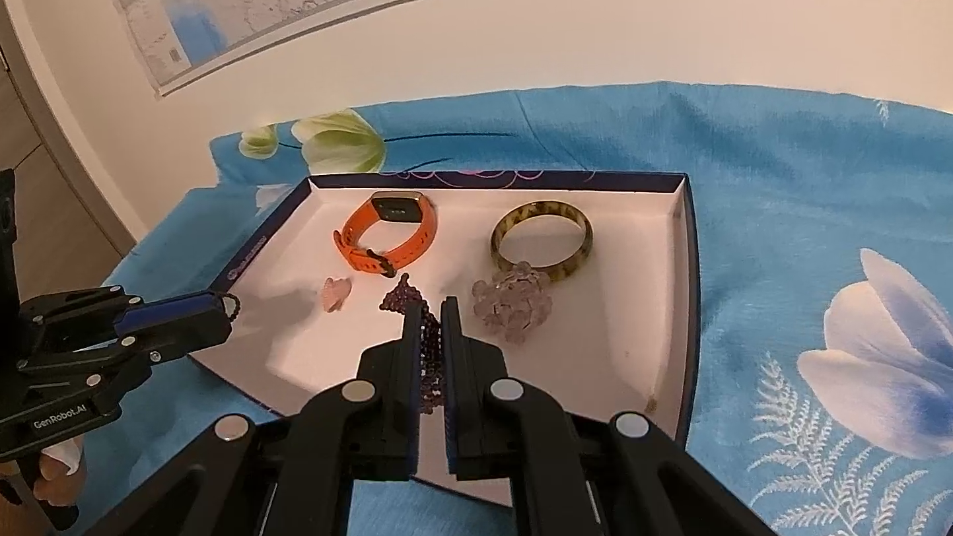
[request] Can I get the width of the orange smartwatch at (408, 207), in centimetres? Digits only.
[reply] 6.8
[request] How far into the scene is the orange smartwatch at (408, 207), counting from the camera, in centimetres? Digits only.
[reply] 28.2
